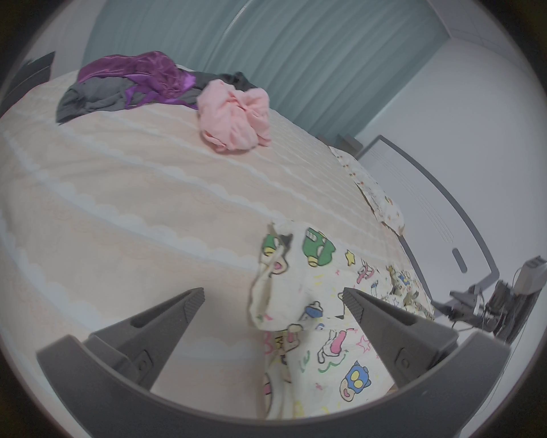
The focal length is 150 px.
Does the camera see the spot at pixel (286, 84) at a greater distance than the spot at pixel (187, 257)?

Yes.

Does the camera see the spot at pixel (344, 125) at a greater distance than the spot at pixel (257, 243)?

Yes.

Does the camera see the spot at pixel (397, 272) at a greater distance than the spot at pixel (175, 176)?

Yes.

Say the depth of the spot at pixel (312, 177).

40.0 centimetres.

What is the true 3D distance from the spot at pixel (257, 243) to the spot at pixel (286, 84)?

150.3 centimetres.

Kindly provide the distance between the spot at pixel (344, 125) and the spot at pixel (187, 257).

187.6 centimetres.

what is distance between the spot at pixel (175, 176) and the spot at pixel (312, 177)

34.4 centimetres.

